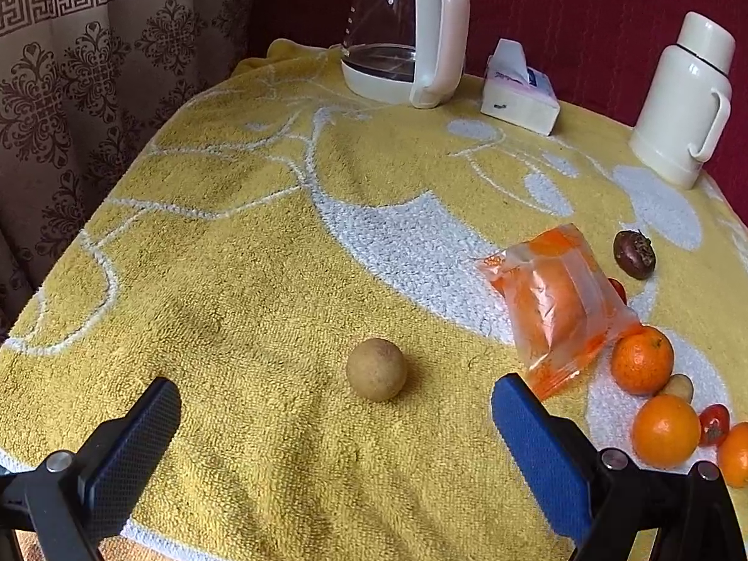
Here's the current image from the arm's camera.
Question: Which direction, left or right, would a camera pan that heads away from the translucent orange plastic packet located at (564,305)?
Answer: left

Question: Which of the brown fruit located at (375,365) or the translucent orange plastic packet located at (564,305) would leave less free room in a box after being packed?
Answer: the translucent orange plastic packet

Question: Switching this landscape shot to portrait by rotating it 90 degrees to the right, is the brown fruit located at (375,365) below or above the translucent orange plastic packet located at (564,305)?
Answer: above

